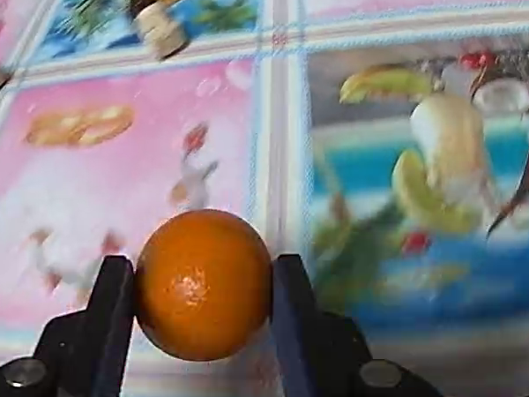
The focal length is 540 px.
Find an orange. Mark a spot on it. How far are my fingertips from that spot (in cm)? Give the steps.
Where the fingertips would meet: pixel (201, 286), depth ≈ 12.9 cm
Orange: pixel (205, 269), depth ≈ 10.6 cm
Ahead = object depth - fingertip depth = 10.6 - 12.9 = -2.3 cm
Right of the fingertips ≈ 0.1 cm
Down from the fingertips ≈ -1.0 cm
Straight-line distance = √(ahead² + right² + down²) = √((-2.3)² + 0.1² + (-1.0)²) = 2.5 cm
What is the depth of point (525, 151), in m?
0.17
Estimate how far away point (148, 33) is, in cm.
24.5
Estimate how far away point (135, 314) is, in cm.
11.4
